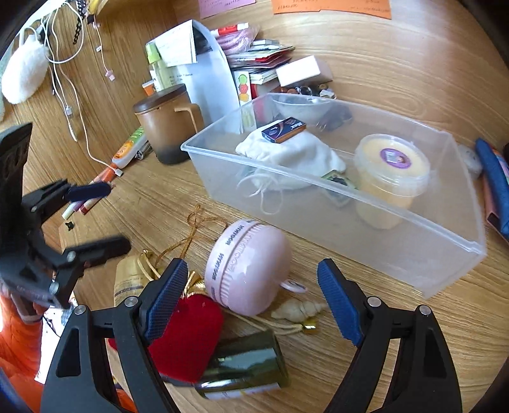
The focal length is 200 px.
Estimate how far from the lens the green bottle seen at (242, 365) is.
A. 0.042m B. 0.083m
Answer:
B
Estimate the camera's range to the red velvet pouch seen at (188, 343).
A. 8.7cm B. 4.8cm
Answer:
A
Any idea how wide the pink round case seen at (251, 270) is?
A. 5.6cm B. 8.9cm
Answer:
A
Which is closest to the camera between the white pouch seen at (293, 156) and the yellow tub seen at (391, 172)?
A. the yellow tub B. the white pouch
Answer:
A
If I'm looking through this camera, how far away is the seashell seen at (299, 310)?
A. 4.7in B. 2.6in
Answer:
A
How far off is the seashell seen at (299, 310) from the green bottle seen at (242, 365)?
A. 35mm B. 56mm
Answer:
B
